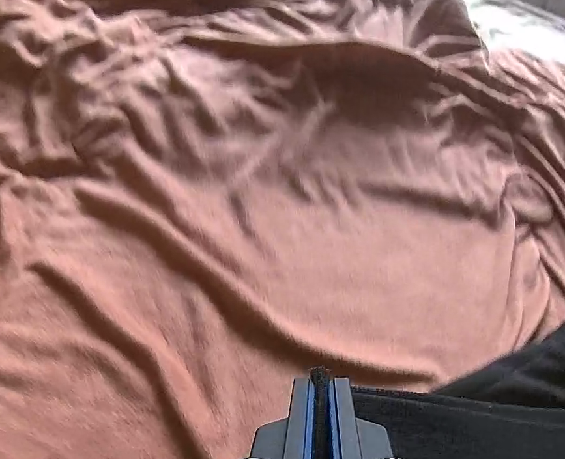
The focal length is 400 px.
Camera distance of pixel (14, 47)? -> ~13 inches.
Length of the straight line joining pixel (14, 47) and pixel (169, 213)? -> ~12 inches.
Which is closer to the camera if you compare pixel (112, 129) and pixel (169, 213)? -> Pixel (169, 213).
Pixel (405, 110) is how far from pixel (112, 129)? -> ~11 inches.
